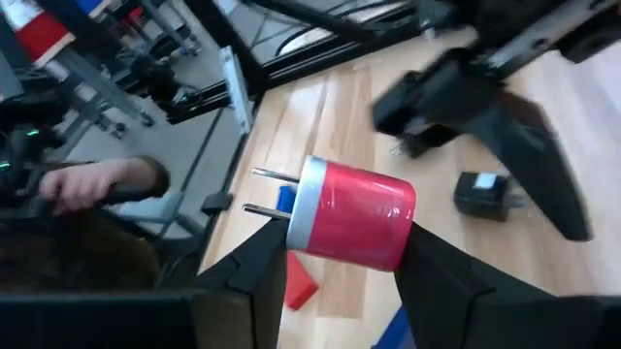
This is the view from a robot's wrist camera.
Give me the depth of the surface at <598, 233>. Answer: 227 mm.
Let me know the depth of the surface at <441, 118>. Answer: 143 mm.
Give me the range from the camera to the surface at <297, 309>. Answer: 312 mm.
Give the 3D distance separating the surface at <496, 82> and the surface at <297, 309>. Answer: 262 mm.
In this picture, how far from the camera is the surface at <496, 82>? Answer: 142 mm.
Say whether the surface at <278, 290> is located less than 110 mm from the camera that shot this. Reply YES or NO. Answer: YES.
Length of the straight line joining the surface at <278, 290> and the surface at <436, 45>? Answer: 452 mm.
